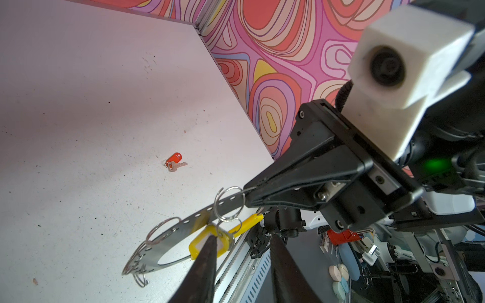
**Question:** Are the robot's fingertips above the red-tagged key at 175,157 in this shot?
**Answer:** No.

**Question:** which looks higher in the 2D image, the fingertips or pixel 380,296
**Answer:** The fingertips are higher in the 2D image.

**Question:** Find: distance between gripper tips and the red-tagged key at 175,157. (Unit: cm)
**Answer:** The Euclidean distance from the gripper fingertips to the red-tagged key at 175,157 is 39.2 cm.

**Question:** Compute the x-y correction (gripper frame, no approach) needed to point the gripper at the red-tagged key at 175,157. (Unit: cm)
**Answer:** To center the red-tagged key at 175,157 on the tool axis, the gripper moves 17.3 cm to the left and 12.9 cm down.

